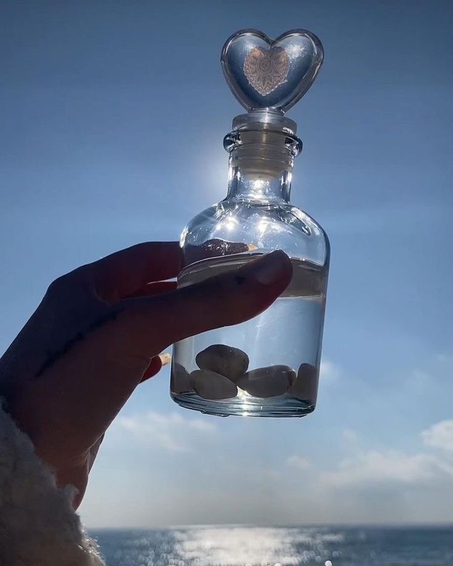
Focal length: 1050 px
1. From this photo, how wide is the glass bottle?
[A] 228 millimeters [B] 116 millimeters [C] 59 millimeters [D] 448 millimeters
[C]
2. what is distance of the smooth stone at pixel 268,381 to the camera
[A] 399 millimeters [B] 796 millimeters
[A]
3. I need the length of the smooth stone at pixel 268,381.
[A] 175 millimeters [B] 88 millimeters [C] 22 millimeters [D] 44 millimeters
[C]
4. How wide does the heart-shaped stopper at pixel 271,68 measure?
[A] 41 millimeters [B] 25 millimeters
[A]
